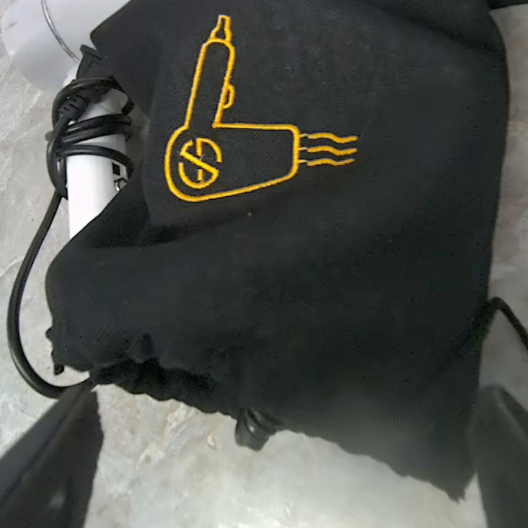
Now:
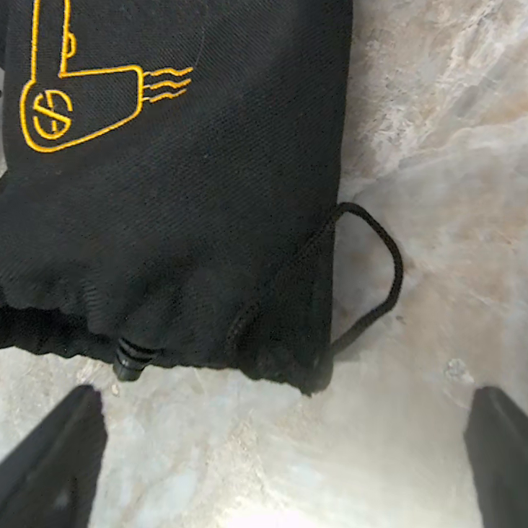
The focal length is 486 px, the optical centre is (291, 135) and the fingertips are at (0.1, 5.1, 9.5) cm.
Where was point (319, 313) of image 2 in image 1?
[468, 411]
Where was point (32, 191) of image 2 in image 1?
[180, 245]
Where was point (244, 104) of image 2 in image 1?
[411, 183]
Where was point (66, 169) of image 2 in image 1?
[210, 221]
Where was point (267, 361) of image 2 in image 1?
[411, 455]
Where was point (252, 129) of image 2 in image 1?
[418, 210]
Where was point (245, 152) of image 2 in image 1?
[409, 234]
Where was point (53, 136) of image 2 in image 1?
[197, 185]
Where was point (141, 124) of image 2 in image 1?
[294, 186]
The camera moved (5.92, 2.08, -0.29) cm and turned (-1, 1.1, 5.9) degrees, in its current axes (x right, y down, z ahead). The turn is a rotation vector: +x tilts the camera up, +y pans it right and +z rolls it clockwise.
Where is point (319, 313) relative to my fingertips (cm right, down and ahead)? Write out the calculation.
Match in image 1: (468, 411)
Lens distortion: small
Without the rotation = (468, 411) rotated by (1, -1.1, -5.9) degrees = (482, 379)
Parallax in x = 482 - 319 = 163 px
Pixels from centre = 482 - 291 = 191 px
Depth = (focal length * move right - pixels from centre * move ahead) / parallax = (486 * 5.92 - 191 * (-0.29)) / 163 = (2877.12 - (-55.39)) / 163 = 2932.51 / 163 = 18.0 cm
Right of the camera ≈ 1.0 cm
Down from the camera ≈ 6.1 cm
From the fingertips = (right, down, depth) - fingertips = (1.0, 6.1, 18.0) - (0.1, 5.1, 9.5) = (0.9, 1.0, 8.5) cm
Between the fingers? no
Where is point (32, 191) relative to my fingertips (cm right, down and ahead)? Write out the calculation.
Match in image 1: (180, 245)
Lens distortion: small
Without the rotation = (180, 245) rotated by (1, -1.1, -5.9) degrees = (182, 248)
Parallax in x = 182 - 32 = 150 px
Pixels from centre = 182 - 291 = -109 px
Depth = (focal length * move right - pixels from centre * move ahead) / parallax = (486 * 5.92 - (-109) * (-0.29)) / 150 = (2877.12 - 31.61) / 150 = 2845.51 / 150 = 19.0 cm
Right of the camera ≈ -10.1 cm
Down from the camera ≈ 2.0 cm
From the fingertips = (right, down, depth) - fingertips = (-10.1, 2.0, 19.0) - (0.1, 5.1, 9.5) = (-10.2, -3.1, 9.5) cm
Between the fingers? no
